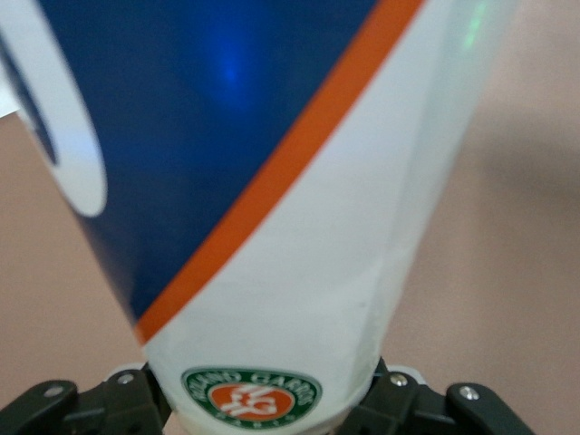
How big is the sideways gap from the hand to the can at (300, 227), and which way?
12 mm to the right.
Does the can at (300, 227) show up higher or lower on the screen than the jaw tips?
Higher.
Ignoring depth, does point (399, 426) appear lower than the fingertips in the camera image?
Yes.
